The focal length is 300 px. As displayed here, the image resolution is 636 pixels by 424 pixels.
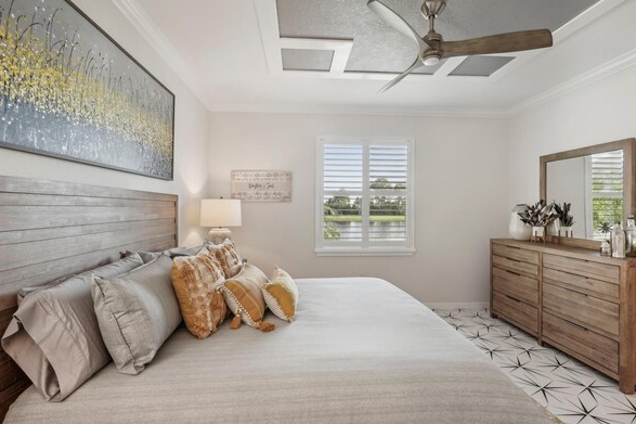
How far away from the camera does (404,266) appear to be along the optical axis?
399 centimetres

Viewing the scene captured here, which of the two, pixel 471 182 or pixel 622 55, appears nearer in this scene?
pixel 622 55

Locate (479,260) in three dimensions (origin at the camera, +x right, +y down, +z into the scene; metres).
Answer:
(2.13, 0.64, 4.04)

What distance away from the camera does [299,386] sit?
1145 mm

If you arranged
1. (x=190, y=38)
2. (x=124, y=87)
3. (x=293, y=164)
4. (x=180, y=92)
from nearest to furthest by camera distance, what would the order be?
1. (x=124, y=87)
2. (x=190, y=38)
3. (x=180, y=92)
4. (x=293, y=164)

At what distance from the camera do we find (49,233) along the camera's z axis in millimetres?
1319

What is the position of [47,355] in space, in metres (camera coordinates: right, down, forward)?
(-0.96, 0.51, 1.08)

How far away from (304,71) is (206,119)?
58.5 inches

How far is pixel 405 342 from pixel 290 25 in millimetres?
2142

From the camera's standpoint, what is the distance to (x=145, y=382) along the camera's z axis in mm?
1137

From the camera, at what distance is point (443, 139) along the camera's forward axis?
4008 millimetres

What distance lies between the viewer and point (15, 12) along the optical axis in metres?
1.15

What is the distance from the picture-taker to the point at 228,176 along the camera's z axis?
3.83m

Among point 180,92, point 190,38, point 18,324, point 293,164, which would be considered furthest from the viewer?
point 293,164

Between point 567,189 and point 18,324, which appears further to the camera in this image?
point 567,189

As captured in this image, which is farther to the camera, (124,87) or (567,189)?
(567,189)

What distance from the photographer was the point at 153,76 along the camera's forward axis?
7.46 ft

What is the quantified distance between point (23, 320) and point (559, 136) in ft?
14.5

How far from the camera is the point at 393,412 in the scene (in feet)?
3.58

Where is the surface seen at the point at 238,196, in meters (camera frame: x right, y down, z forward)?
(-1.00, -0.19, 3.83)

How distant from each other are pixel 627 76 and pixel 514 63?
914 mm

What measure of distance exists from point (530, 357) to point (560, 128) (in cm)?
236

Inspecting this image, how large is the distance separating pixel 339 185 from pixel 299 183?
1.72ft
